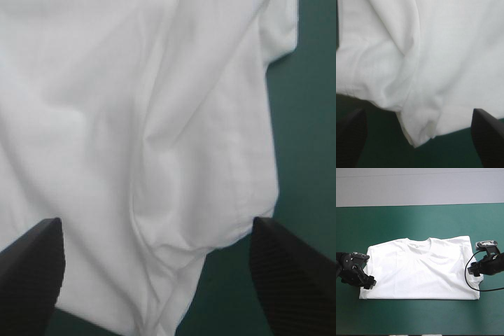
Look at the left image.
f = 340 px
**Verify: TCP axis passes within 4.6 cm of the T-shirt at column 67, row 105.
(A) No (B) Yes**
A

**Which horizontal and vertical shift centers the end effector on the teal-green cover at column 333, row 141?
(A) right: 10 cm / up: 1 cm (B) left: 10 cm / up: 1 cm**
A

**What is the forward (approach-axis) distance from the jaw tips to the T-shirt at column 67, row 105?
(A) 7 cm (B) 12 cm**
B

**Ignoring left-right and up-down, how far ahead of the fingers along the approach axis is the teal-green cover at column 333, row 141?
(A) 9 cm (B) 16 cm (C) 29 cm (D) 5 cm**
A

